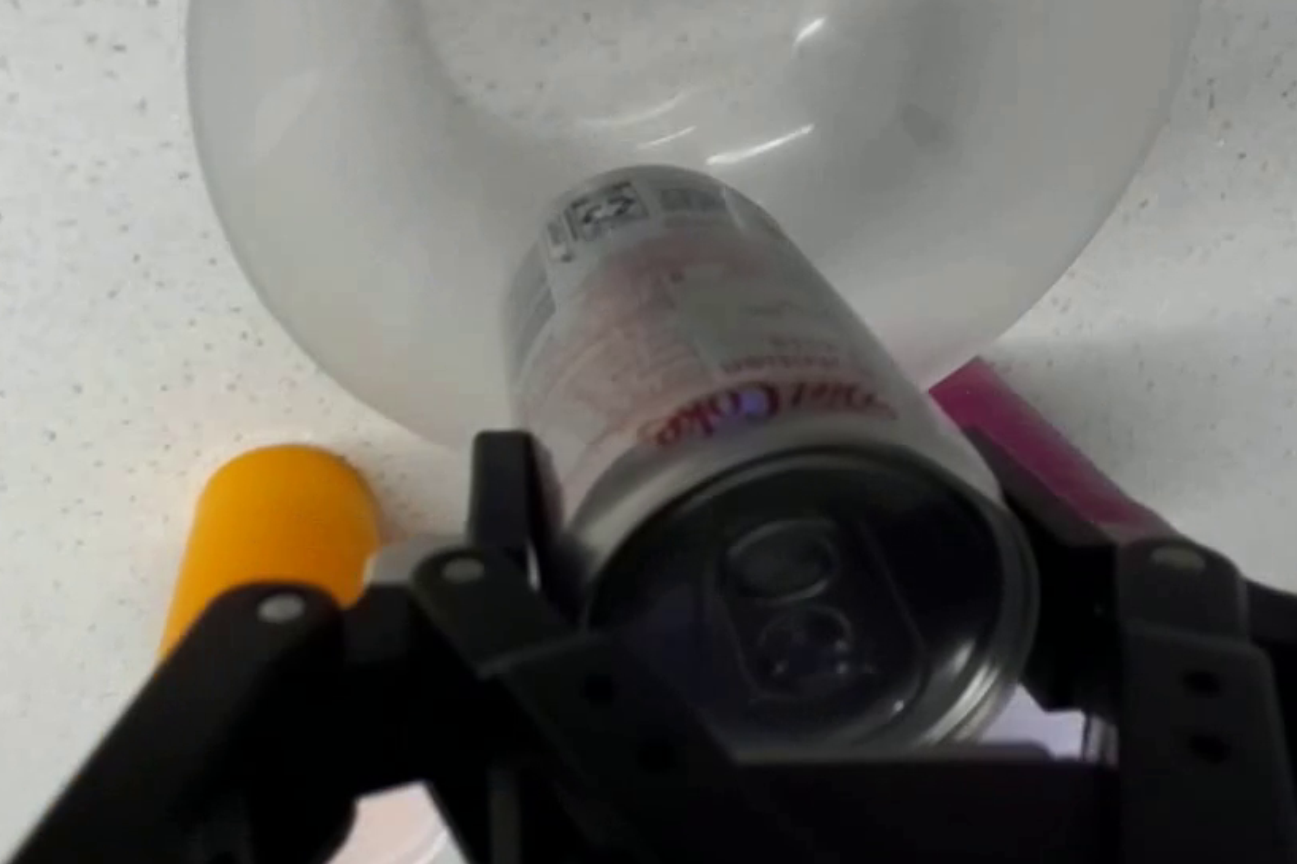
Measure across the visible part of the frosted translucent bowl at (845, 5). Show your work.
Real size ≈ 20.4 cm
Opposite edges: (194, 126), (1158, 126)
Size in pixels = 1158 - 194 = 964 px
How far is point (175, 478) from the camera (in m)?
0.38
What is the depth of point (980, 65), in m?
0.27
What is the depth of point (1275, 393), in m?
0.43
